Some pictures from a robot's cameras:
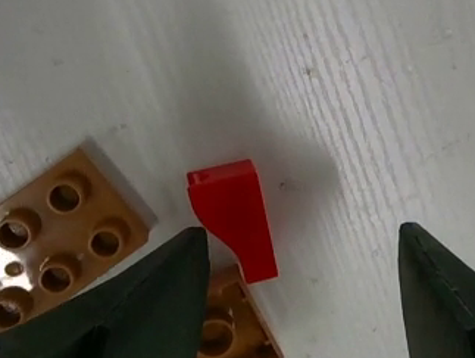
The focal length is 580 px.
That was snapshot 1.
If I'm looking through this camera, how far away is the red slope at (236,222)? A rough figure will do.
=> 6 in, roughly.
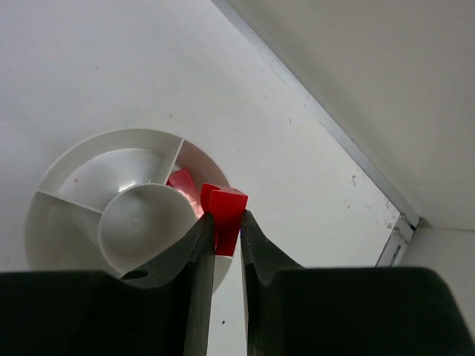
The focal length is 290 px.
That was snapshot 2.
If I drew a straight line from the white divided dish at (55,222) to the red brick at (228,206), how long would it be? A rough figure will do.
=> My estimate is 8 in.
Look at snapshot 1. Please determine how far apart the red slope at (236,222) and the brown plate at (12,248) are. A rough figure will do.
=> I'd say 2 in.
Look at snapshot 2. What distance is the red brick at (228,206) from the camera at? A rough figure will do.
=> Estimated at 5 in.
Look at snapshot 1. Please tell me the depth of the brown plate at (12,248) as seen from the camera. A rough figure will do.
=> Roughly 6 in from the viewpoint.
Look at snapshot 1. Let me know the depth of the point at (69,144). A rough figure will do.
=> The depth is 7 in.
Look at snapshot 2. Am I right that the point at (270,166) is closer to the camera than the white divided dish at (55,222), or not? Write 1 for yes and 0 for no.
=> 0
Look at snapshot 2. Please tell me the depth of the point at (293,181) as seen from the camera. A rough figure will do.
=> Somewhere near 15 in.
